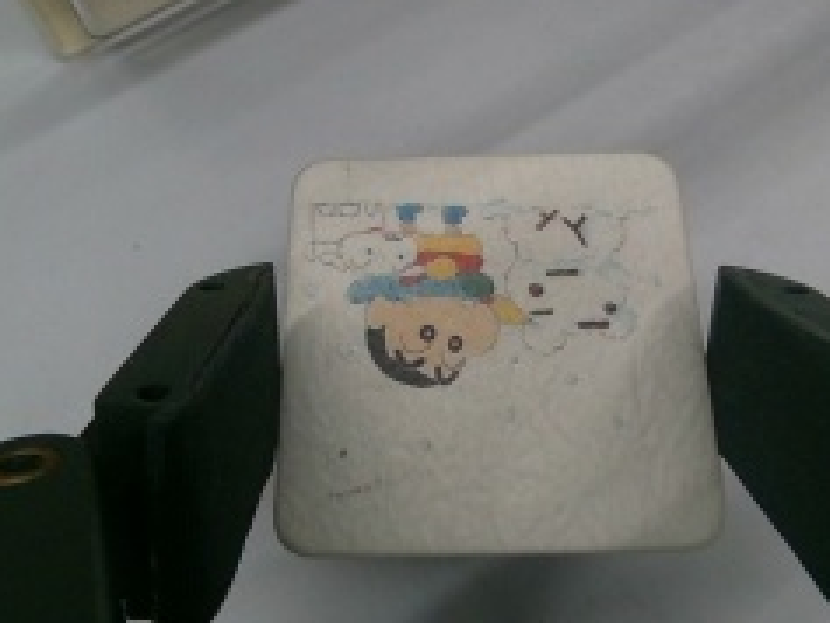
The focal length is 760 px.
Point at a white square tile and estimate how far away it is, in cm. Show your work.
Position in the image: (499, 428)
Edges: (285, 353), (702, 353)
Span in the image = 702 - 285 = 417 px
True span ≈ 5.1 cm
Depth = focal length · true span / span in the image = 760 · 5.1 / 417 = 9.3 cm
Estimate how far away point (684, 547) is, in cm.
8.8
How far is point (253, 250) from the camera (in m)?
0.151
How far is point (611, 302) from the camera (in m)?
0.094
